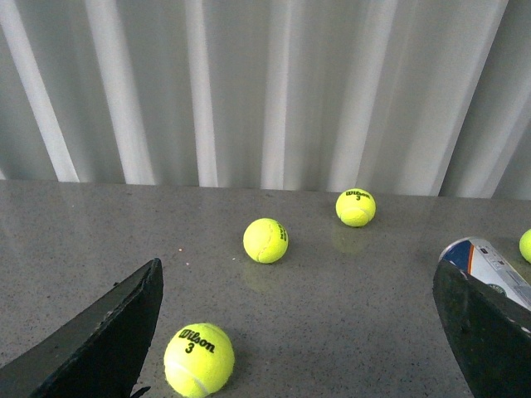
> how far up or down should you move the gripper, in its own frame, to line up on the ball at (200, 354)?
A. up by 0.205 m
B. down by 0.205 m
B
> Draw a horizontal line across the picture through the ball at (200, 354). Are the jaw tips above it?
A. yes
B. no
A
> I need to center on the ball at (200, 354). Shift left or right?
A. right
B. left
B
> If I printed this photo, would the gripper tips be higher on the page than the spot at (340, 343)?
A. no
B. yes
B
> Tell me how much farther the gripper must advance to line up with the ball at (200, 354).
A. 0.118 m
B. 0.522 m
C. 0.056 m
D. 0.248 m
A
